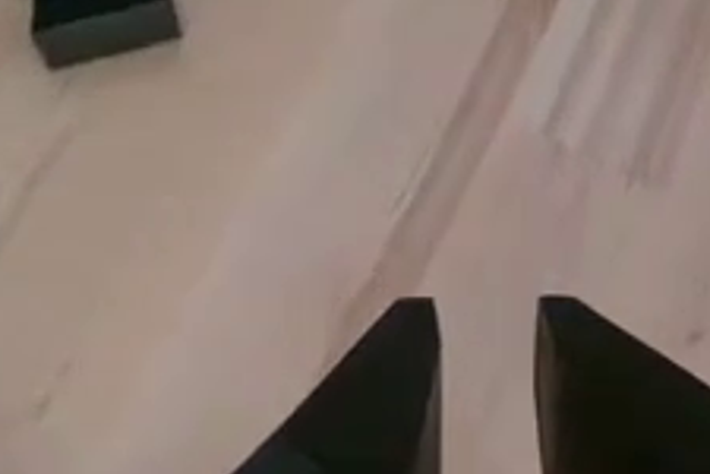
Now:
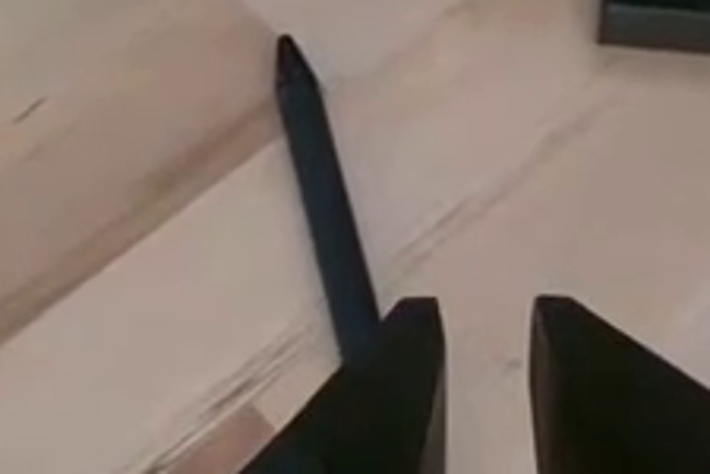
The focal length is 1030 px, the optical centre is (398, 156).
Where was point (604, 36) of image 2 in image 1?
[54, 62]
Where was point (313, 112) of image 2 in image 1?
out of view
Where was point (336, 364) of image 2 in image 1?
out of view
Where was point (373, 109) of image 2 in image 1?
out of view
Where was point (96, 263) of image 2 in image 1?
out of view
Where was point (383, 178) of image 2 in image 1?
out of view
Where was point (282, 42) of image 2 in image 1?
out of view
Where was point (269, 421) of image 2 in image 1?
out of view
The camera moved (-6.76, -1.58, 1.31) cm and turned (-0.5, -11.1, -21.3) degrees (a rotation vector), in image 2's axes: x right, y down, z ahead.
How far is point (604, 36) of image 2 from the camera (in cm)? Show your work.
In image 1: (54, 62)
Lens distortion: small
Corrected for the turn = (54, 62) rotated by (0.5, 11.1, 21.3) degrees = (316, -21)
Disparity in x = 316 - 604 = -288 px
Pixels from centre = 316 - 398 = -82 px
Depth = (focal length * move right - pixels from centre * move ahead) / disparity = (1030 * (-6.76) - (-82) * 1.31) / (-288) = (-6962.8 - (-107.42)) / (-288) = -6855.38 / (-288) = 23.8 cm
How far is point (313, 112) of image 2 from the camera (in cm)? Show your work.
In image 1: out of view, so can't triangulate
Estimated depth ~ 22.8 cm
